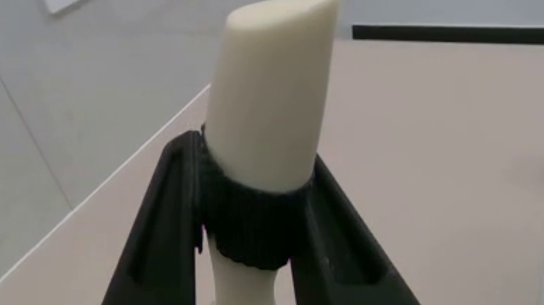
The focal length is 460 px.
By my estimate, point <418, 83> is 0.83 metres from the camera.
In the comparison between point <149, 149> and point <6, 100>, the closer to the camera is point <6, 100>.
In camera coordinates, point <75, 283> has a depth of 0.54 metres.
